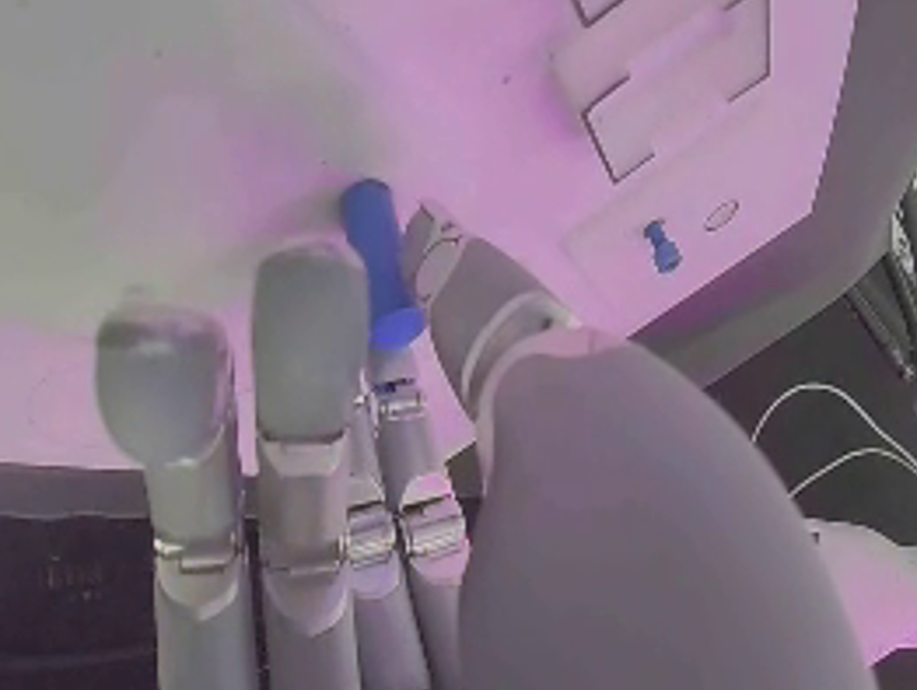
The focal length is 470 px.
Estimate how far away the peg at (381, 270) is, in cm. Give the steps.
Real span ≈ 4.3 cm
Edges: (360, 184), (401, 347)
Span in pixels = √((401 - 360)² + (347 - 184)²) = 168 px
Depth = focal length · real span / span in pixels = 470 · 4.3 / 168 = 12.0 cm
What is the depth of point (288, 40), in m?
0.093
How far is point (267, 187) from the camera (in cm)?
12.4
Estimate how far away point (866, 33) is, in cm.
16.1
